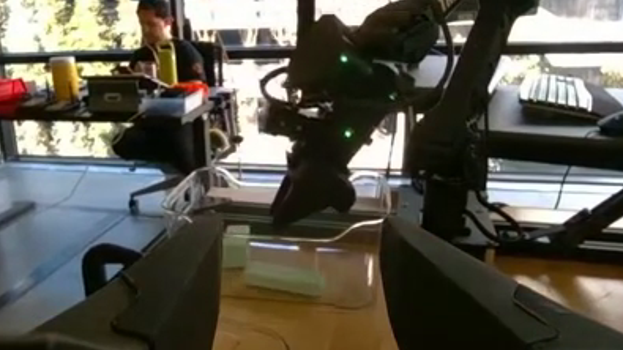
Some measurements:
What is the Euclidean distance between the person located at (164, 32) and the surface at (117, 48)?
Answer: 0.91m
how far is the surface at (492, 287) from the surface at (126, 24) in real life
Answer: 3.66m
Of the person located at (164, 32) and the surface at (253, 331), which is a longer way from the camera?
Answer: The person located at (164, 32)
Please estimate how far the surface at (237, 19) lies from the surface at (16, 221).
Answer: 1.87m
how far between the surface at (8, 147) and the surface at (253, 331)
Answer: 3.80m
